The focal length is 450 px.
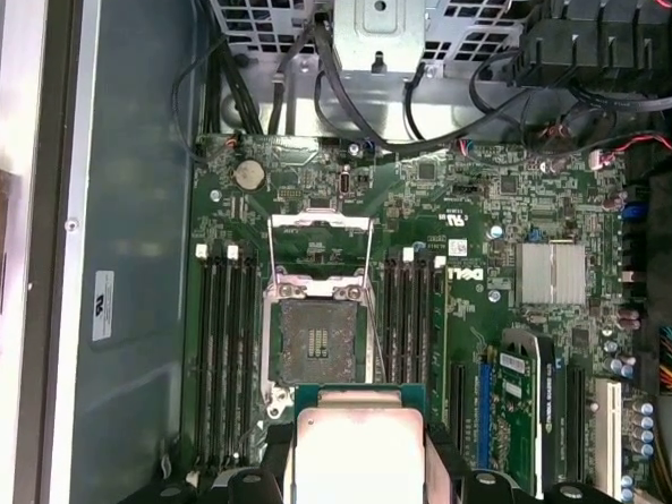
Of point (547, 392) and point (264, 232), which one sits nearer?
point (547, 392)

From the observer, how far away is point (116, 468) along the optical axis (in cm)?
21.3

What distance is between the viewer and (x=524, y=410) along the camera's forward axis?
0.246m

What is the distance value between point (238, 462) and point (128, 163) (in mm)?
203

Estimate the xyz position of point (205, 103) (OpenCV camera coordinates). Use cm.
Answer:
(-9.5, -10.8, 32.9)

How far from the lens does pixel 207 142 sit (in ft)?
1.027

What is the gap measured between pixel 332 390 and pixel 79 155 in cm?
12.3

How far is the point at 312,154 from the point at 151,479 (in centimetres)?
23.1

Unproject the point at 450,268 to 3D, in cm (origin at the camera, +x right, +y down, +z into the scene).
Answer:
(7.9, 1.2, 31.1)

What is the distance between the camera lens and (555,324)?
31.1cm

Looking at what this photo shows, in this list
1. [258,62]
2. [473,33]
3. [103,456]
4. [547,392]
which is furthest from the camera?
[258,62]

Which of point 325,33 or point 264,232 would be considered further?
point 264,232

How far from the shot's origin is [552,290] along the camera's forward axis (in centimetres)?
30.4

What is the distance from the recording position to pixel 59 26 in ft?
0.533

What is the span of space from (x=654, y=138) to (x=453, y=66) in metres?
0.142

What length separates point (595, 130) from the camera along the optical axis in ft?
1.041

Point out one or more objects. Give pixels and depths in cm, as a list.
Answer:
- motherboard (468, 272): 31.2 cm
- case wall (103, 305): 19.5 cm

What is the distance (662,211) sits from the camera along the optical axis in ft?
0.918
